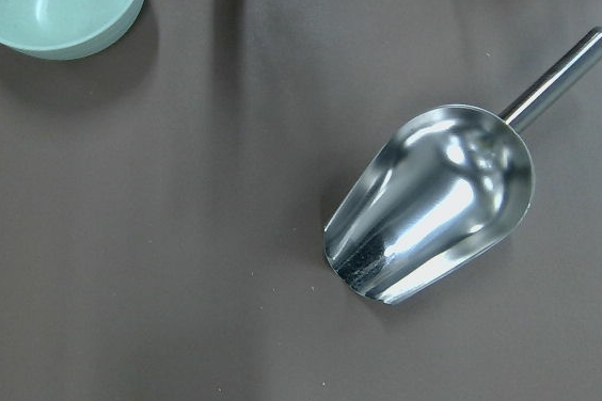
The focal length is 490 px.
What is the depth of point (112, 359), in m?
0.342
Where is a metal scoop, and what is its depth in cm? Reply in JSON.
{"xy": [446, 189], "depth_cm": 34.3}
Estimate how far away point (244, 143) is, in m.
0.375
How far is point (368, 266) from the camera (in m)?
0.341
